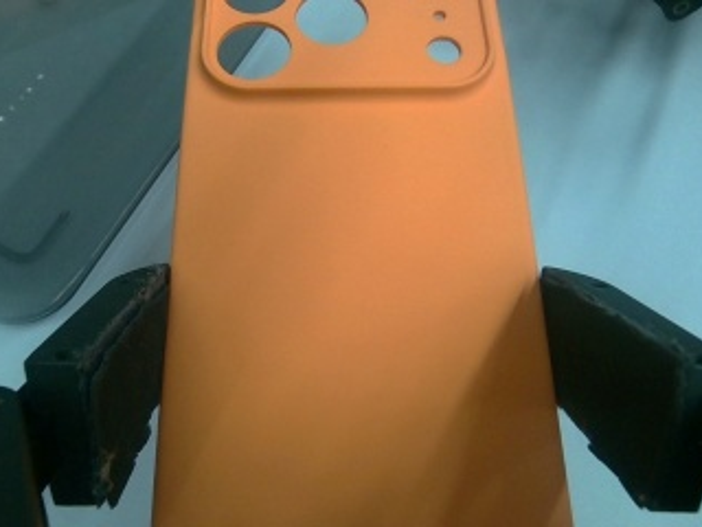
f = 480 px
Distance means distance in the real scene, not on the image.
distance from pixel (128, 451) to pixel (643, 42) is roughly 252 mm
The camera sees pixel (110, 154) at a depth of 165 mm.
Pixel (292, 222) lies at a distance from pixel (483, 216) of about 37 mm.
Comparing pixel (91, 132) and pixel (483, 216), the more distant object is pixel (91, 132).
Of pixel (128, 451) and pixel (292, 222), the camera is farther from pixel (292, 222).
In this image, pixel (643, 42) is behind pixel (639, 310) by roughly 139 mm.
